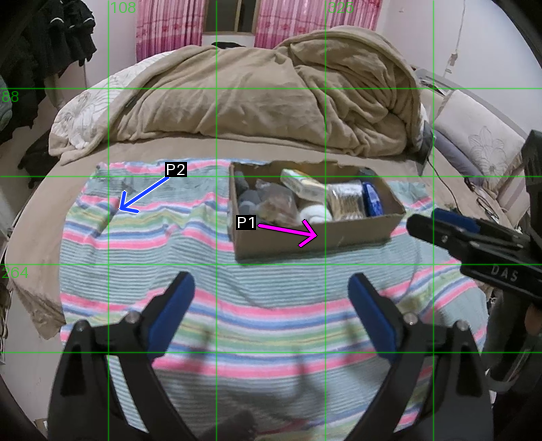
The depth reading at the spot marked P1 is 9.8 inches.
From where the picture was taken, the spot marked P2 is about 11.5 inches away.
